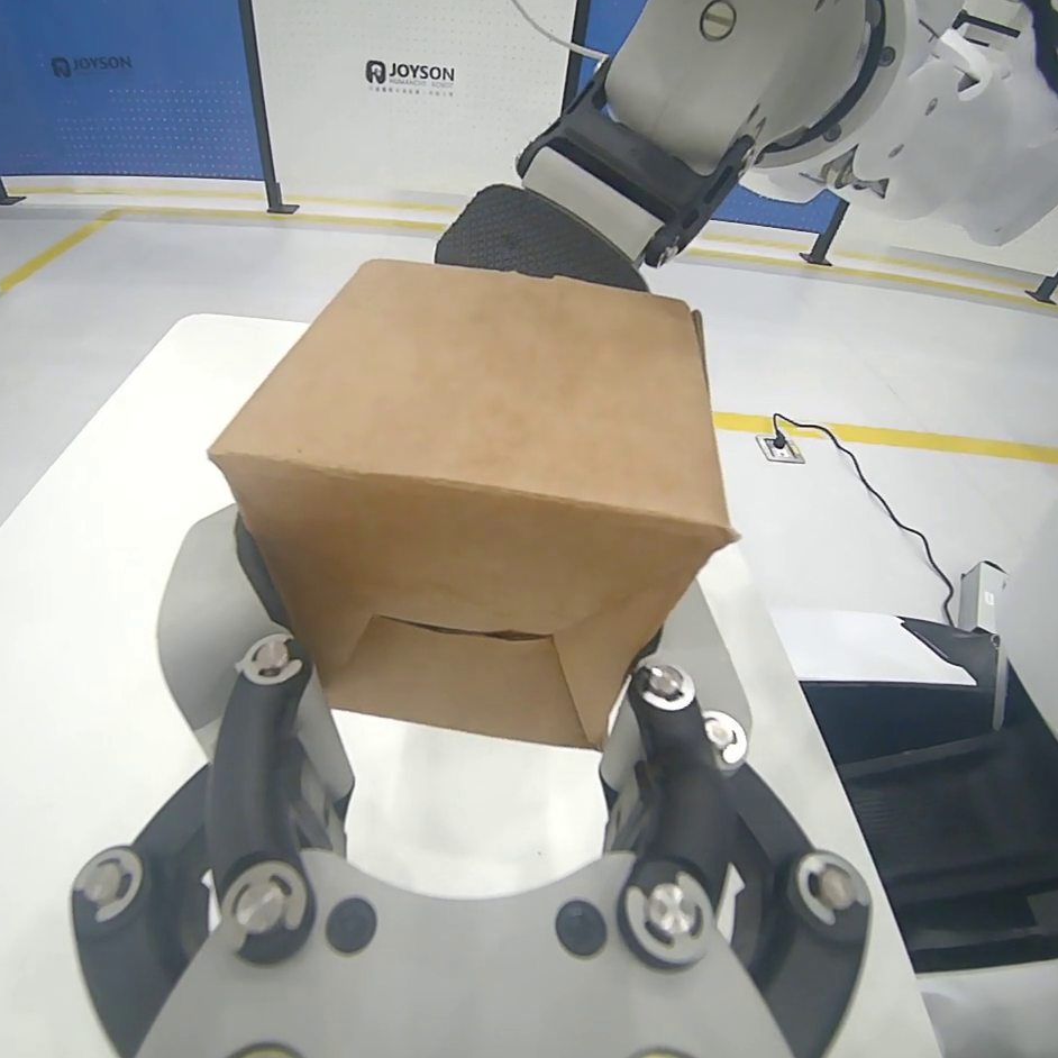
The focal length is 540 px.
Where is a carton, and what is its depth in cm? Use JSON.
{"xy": [480, 440], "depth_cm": 8.7}
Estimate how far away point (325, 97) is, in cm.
239.4
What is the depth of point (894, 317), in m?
2.401
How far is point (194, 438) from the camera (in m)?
0.488
